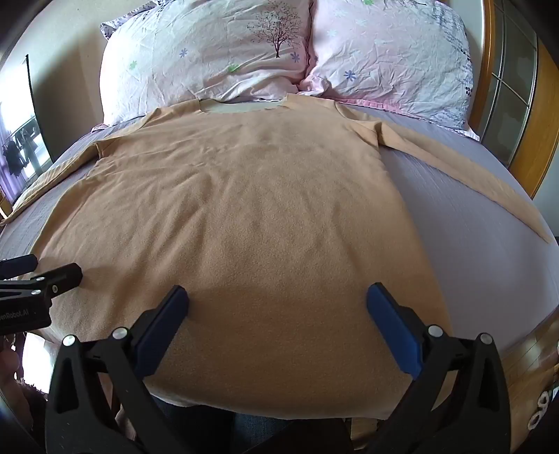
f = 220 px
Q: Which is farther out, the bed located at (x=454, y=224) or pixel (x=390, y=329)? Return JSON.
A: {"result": "bed located at (x=454, y=224)"}
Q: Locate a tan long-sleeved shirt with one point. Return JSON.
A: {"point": [245, 224]}
